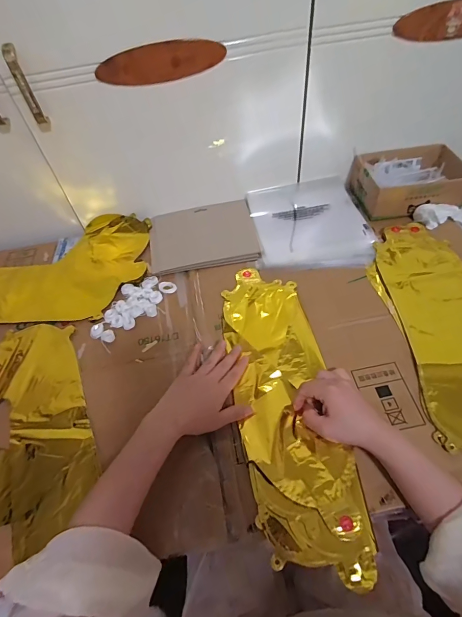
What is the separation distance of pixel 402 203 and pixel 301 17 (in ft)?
1.167

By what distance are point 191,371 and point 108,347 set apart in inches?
5.98

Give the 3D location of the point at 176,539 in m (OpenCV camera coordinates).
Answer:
(-0.061, 0.259, 0.389)

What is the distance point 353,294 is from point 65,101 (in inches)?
22.84

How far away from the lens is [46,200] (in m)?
0.702

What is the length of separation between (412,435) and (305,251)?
20.70 inches

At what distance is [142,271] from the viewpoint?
628 millimetres

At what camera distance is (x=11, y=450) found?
46.3 cm

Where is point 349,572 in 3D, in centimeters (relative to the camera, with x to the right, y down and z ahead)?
(12.5, 27.7, 36.5)

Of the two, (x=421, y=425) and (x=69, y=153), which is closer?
(x=421, y=425)

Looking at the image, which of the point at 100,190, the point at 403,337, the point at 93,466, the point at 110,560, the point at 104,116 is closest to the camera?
the point at 110,560

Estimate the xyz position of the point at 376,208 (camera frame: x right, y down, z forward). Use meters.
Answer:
(0.285, -0.195, 0.679)

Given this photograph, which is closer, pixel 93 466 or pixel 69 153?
pixel 93 466

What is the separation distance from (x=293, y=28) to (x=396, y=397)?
1.877 ft

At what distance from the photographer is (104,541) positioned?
0.317 metres

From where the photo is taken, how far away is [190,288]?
61.0 cm

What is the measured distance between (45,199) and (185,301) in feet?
1.233

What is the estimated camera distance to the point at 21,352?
55.6 centimetres

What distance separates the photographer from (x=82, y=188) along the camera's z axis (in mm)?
655

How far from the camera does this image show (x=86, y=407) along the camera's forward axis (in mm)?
491

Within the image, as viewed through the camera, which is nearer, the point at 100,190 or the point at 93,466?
the point at 93,466

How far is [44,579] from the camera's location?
0.933 feet

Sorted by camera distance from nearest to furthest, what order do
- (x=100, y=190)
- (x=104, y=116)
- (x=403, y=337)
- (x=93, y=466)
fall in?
(x=93, y=466), (x=403, y=337), (x=104, y=116), (x=100, y=190)
